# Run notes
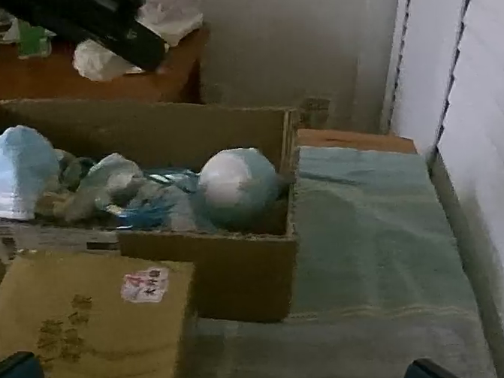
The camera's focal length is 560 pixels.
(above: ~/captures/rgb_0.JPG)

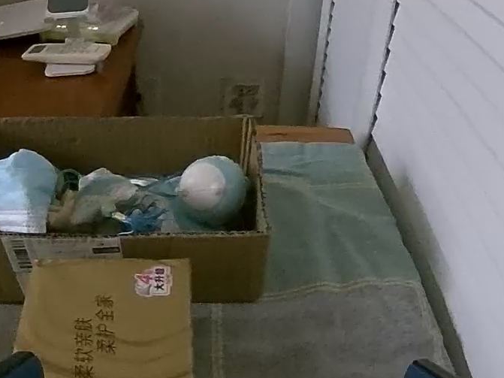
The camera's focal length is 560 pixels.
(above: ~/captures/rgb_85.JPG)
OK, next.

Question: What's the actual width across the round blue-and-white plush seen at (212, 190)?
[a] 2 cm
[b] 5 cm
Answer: b

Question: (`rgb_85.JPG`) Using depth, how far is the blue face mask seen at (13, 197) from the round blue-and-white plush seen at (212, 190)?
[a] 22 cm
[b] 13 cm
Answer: b

